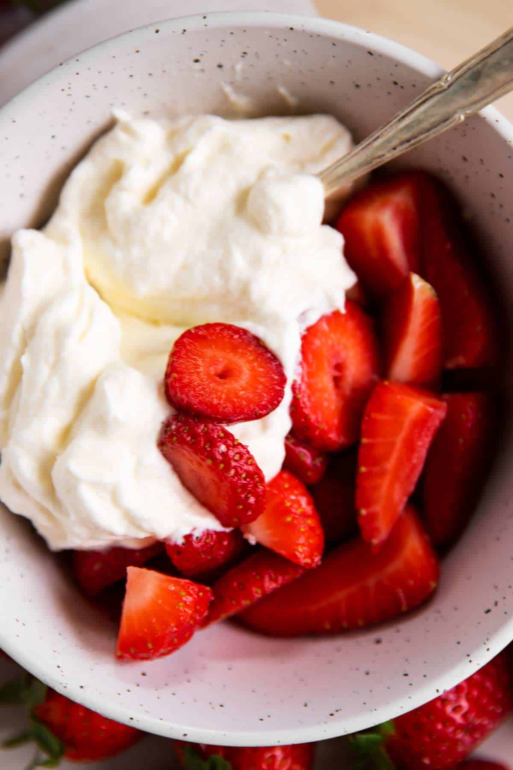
Prompt: Any idea how far the red strawberry at (354, 587) is from the strawberry flesh at (393, 454) in cm? Answer in a sentence.
Response: The distance from the red strawberry at (354, 587) to the strawberry flesh at (393, 454) is 2.9 centimetres.

Prompt: Any idea how far the spot at (310, 129) is from the spot at (33, 534) in cm? Answer in a sentence.
Response: The distance from the spot at (310, 129) to the spot at (33, 534) is 9.8 centimetres.

Prompt: Any idea how far the spot at (348, 126) is from the spot at (299, 114) in cm? Answer in a sentence.
Response: The distance from the spot at (348, 126) to the spot at (299, 114) is 1.0 centimetres.

Prompt: Along the viewing direction, how far away is the strawberry flesh at (393, 454) in cm? Answer in a sentence.
Response: The estimated depth of the strawberry flesh at (393, 454) from the camera is 23.7 centimetres.

Prompt: Report the depth value at the red strawberry at (354, 587). Give it in cm. Answer in a sentence.
Response: The depth of the red strawberry at (354, 587) is 24.2 centimetres.

Prompt: Report the depth value at the spot at (348, 126). Give it in cm. Answer in a sentence.
Response: The camera sees the spot at (348, 126) at a depth of 24.2 centimetres.

